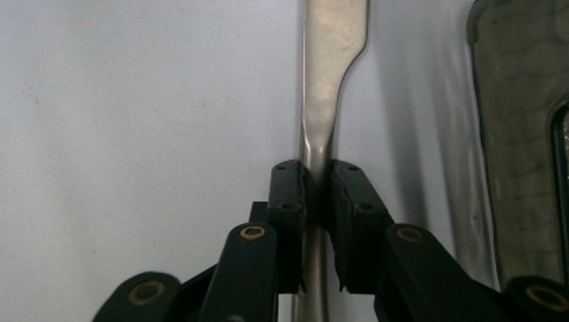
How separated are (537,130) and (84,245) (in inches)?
5.74

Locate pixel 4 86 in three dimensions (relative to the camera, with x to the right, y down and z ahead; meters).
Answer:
(-0.093, -0.025, 0.100)

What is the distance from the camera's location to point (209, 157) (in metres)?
0.104

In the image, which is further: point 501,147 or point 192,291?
point 501,147

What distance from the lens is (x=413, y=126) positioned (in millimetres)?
104

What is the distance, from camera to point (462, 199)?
0.107 m

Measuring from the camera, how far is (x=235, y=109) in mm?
102

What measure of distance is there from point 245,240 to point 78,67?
0.084m

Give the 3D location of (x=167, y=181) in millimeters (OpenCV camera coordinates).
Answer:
(-41, 7, 105)

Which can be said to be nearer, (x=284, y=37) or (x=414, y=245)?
(x=414, y=245)

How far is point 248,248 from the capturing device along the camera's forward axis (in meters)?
0.062

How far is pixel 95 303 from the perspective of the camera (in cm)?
11.1

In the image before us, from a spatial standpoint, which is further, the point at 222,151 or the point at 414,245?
the point at 222,151

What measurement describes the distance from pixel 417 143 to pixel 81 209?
119 mm

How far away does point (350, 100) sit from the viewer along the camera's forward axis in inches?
4.02

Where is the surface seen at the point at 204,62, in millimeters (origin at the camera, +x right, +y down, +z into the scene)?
(-26, -32, 100)

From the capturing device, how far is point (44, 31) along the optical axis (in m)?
0.098

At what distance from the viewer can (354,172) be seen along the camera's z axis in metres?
0.085

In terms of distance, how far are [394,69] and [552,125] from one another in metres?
0.045

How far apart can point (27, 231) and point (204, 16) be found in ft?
0.321

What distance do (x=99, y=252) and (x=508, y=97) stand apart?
14.2 cm
